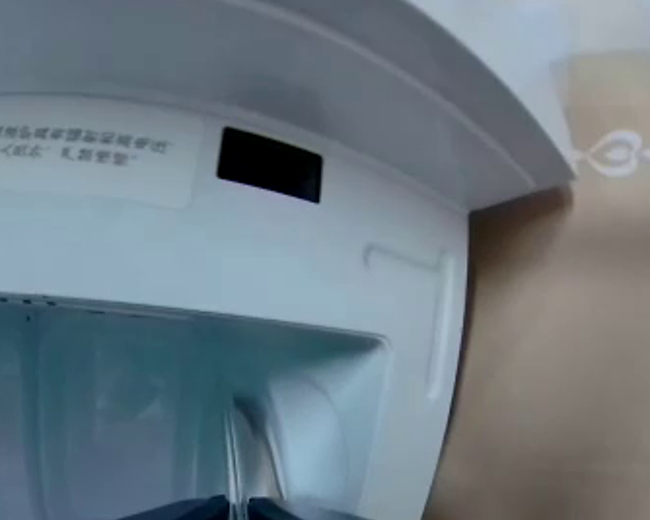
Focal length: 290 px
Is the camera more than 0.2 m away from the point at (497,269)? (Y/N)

N

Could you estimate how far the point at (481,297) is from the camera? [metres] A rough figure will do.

0.10 m

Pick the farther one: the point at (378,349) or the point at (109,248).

The point at (378,349)

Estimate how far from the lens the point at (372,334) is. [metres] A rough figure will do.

0.07 m

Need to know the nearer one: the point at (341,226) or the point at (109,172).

The point at (109,172)

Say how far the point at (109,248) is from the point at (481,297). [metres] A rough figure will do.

0.11 m

